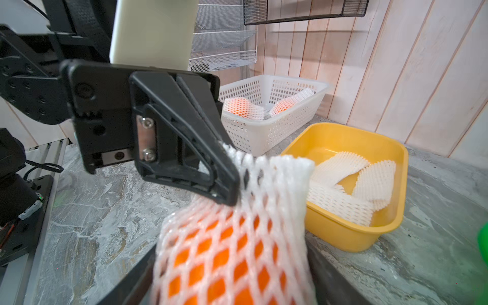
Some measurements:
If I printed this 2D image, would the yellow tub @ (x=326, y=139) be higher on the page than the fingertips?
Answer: Yes.
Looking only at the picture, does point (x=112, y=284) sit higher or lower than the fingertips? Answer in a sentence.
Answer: Point (x=112, y=284) is lower in the picture.
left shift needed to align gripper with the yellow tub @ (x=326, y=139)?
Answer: No
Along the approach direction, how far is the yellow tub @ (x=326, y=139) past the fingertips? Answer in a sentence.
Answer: Looking down the gripper's axis, the fingertips are behind the yellow tub @ (x=326, y=139) by 302 mm.
